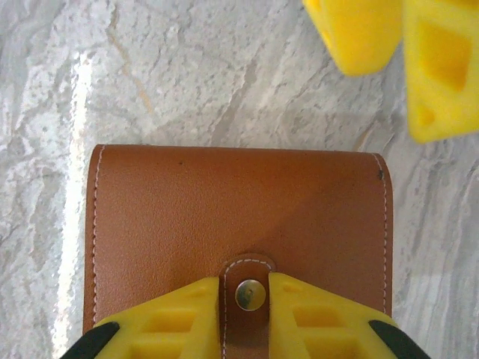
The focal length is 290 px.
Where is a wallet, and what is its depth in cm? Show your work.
Pixel: (178, 216)
Endpoints: (85, 248), (391, 258)
Size in the image = sqrt((391 - 85)^2 + (258 - 248)^2) = 306 px
Physical size ≈ 10.3 cm
Distance from the camera = focal length * physical size / size in the image = 290 * 10.3 / 306 = 9.8 cm
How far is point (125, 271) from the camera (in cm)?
9.2
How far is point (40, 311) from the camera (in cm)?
11.0
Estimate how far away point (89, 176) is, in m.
0.09
